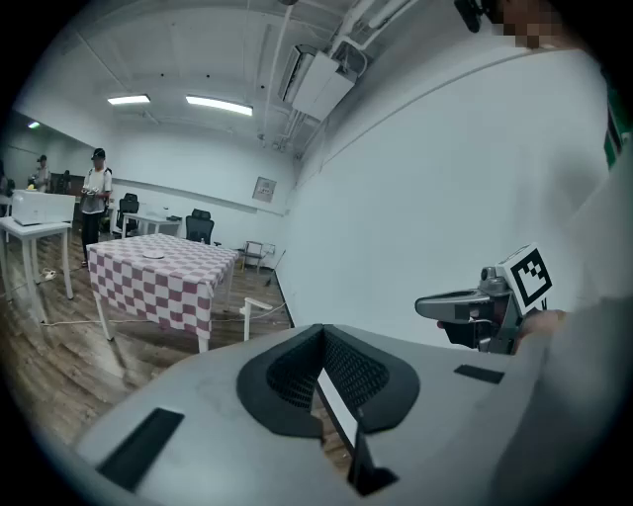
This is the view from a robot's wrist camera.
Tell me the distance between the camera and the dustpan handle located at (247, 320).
Around 0.57 metres

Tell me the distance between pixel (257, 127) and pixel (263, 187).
Around 1.38 metres

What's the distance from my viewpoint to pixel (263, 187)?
Around 3.31 metres

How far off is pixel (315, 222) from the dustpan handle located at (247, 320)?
Around 1.39 metres

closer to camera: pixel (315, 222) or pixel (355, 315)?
Pixel (355, 315)

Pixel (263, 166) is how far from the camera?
Around 3.20 metres

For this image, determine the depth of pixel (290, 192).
Around 3.58 metres

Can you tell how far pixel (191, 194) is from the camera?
Around 2.65 metres

